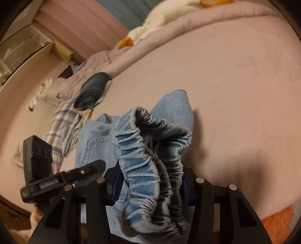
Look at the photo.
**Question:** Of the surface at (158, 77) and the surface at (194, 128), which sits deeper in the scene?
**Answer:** The surface at (158, 77).

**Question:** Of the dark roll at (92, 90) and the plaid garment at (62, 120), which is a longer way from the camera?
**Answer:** The plaid garment.

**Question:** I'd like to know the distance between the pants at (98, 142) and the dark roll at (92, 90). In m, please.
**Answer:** 0.483 metres.

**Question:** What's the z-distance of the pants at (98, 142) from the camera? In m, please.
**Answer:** 0.176 metres.

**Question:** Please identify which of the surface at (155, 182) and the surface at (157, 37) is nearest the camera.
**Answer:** The surface at (155, 182).

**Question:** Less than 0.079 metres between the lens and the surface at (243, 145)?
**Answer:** Nope.

